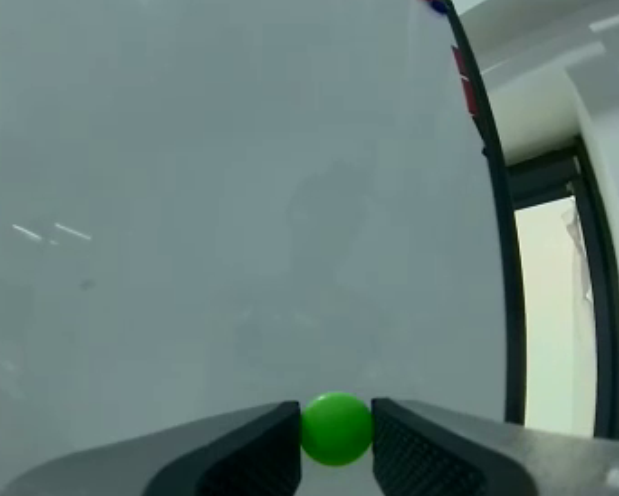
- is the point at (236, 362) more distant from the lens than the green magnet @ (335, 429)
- Yep
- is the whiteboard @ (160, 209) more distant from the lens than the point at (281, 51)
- Nope
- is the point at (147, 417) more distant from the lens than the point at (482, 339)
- Nope
